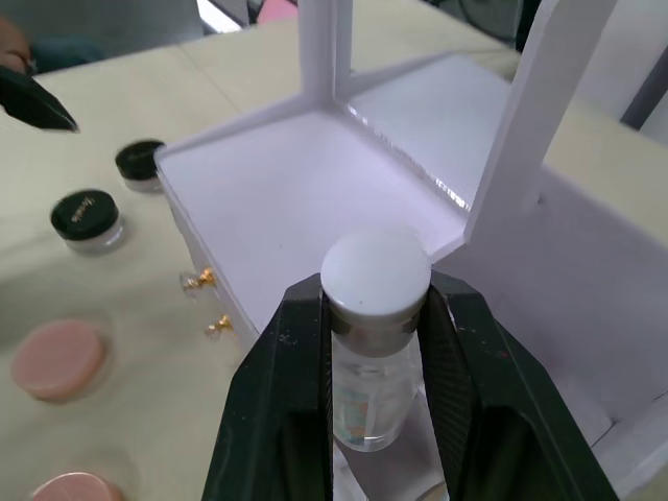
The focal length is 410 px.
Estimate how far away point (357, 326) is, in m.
0.08
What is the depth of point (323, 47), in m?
0.25
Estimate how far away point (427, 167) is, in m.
0.23
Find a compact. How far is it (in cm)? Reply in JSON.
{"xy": [85, 218], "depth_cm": 34.4}
